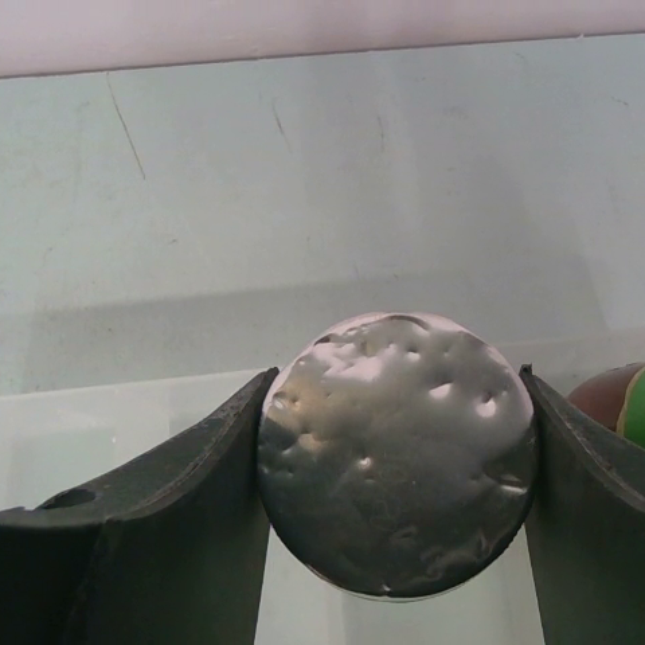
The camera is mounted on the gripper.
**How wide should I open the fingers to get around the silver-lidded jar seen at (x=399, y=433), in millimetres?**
54 mm

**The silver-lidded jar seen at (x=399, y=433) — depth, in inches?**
4.4 in

